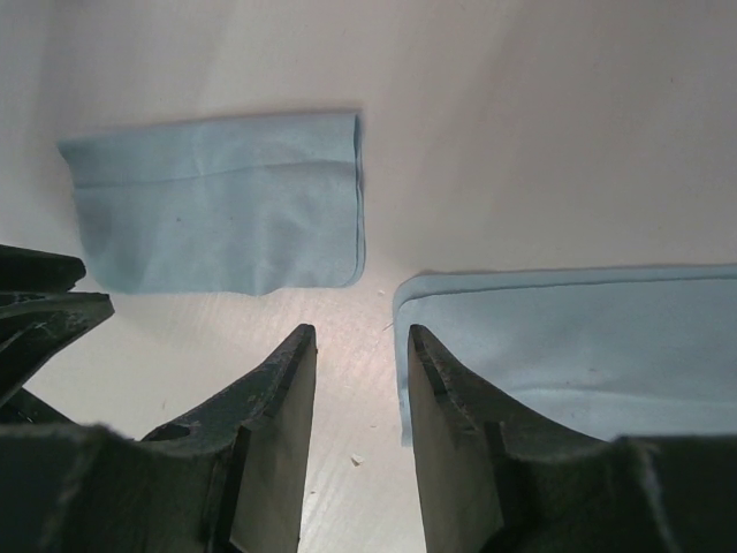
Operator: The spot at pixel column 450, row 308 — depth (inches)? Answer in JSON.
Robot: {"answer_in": 7.2}
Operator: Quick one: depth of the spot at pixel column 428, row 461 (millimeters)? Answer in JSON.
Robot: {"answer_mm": 96}
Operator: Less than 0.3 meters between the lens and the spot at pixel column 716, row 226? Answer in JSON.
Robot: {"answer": true}
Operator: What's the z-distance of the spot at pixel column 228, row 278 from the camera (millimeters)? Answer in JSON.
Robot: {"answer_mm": 208}
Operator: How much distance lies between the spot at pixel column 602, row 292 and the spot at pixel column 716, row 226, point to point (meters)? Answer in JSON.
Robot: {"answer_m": 0.040}
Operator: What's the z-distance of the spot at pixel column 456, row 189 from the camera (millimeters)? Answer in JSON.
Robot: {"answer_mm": 176}
